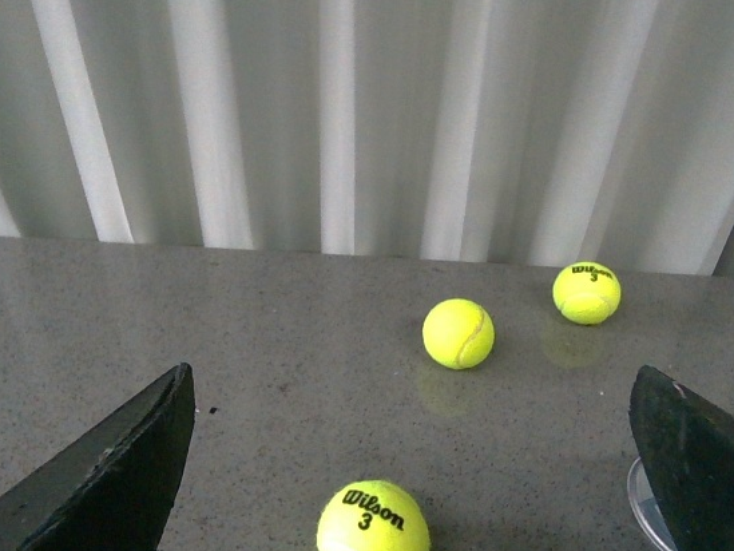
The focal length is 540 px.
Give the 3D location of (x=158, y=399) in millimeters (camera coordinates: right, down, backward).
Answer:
(-34, 20, -86)

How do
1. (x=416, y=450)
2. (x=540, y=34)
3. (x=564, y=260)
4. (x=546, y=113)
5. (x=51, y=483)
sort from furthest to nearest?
(x=564, y=260), (x=546, y=113), (x=540, y=34), (x=416, y=450), (x=51, y=483)

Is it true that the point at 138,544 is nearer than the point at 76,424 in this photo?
Yes

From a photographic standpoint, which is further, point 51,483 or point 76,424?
point 76,424

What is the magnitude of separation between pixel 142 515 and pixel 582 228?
25.89 inches

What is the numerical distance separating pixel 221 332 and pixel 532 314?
0.34 metres

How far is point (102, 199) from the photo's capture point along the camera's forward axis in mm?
673

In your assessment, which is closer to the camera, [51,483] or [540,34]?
[51,483]

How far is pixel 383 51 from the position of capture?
0.56 metres

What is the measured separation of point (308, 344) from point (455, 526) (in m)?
0.23

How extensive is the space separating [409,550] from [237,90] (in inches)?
19.35

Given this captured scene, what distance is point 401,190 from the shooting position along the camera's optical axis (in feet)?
2.16

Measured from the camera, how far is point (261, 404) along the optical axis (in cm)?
46.0

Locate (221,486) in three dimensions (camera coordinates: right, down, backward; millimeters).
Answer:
(-107, 154, -388)

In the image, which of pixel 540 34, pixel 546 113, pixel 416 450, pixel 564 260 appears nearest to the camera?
pixel 416 450

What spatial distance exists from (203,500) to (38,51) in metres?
0.53

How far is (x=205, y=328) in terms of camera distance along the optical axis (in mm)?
549

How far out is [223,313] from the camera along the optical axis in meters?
0.57

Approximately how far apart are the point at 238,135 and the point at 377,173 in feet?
0.55

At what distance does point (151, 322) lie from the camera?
1.819ft

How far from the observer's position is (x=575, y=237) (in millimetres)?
668

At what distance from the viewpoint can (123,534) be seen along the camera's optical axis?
7.6cm

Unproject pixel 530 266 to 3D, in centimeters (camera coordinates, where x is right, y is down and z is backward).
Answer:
(21.1, -1.1, -69.3)
